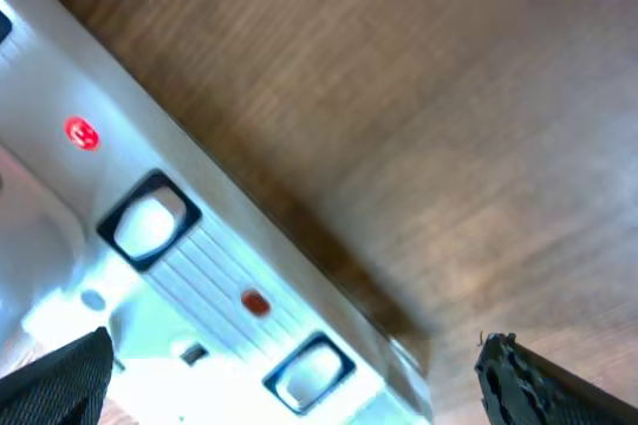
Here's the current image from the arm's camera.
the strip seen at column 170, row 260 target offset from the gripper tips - Left 3 cm, up 2 cm and forward 0 cm.
